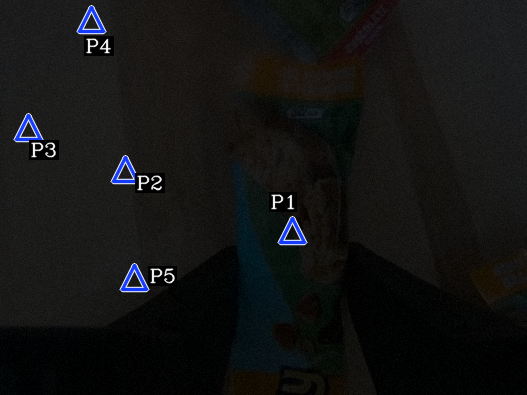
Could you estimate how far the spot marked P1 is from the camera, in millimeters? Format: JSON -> {"answer_mm": 88}
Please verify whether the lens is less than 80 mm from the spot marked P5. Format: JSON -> {"answer": false}
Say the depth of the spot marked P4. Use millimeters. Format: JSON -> {"answer_mm": 108}
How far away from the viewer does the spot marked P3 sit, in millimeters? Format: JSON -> {"answer_mm": 105}
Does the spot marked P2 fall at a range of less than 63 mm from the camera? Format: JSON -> {"answer": false}
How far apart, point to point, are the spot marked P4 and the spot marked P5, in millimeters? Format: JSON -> {"answer_mm": 79}
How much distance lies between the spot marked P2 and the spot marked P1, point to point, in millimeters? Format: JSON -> {"answer_mm": 51}
